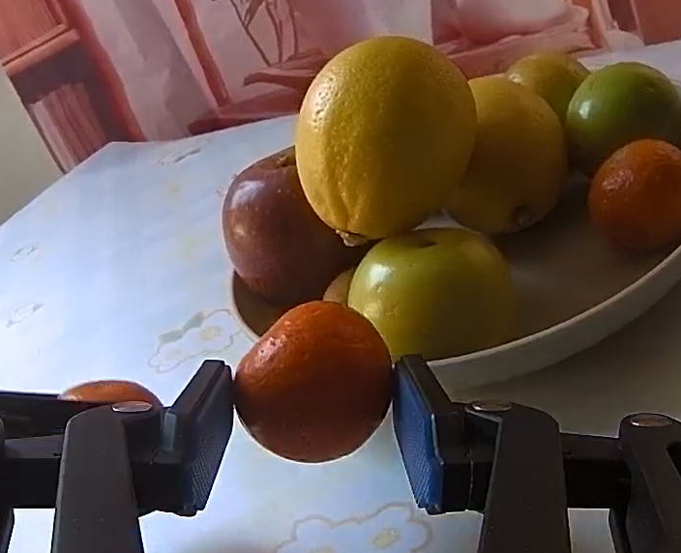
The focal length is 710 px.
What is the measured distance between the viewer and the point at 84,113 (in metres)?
0.82

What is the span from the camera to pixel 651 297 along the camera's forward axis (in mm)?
188

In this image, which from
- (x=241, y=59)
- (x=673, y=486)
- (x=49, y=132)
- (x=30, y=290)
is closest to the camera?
(x=673, y=486)

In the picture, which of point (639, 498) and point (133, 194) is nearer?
point (639, 498)

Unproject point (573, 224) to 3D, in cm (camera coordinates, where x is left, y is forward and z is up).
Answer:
(-8.6, 25.9, 1.8)

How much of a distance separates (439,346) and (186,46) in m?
0.60

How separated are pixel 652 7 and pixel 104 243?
431 millimetres

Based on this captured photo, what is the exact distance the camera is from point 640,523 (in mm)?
76

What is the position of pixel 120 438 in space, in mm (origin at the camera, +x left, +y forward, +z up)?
(28, 88, -21)

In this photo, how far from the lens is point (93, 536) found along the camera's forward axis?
0.07m

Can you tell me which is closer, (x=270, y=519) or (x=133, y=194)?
(x=270, y=519)

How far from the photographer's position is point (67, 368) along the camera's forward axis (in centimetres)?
32.9

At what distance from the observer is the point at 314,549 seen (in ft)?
0.62

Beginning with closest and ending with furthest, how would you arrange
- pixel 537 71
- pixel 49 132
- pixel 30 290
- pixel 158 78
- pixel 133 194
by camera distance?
1. pixel 537 71
2. pixel 30 290
3. pixel 133 194
4. pixel 158 78
5. pixel 49 132

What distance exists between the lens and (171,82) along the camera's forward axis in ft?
2.44

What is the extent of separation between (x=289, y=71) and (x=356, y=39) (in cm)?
8.8

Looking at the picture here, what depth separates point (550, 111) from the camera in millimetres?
251

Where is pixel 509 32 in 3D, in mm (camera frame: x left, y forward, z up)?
(-135, 540, 190)

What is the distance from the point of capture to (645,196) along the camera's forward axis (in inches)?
8.47

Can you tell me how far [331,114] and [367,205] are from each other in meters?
0.03

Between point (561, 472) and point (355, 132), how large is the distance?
0.460 feet

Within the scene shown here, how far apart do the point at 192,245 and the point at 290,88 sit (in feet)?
1.09

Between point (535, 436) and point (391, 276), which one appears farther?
point (391, 276)
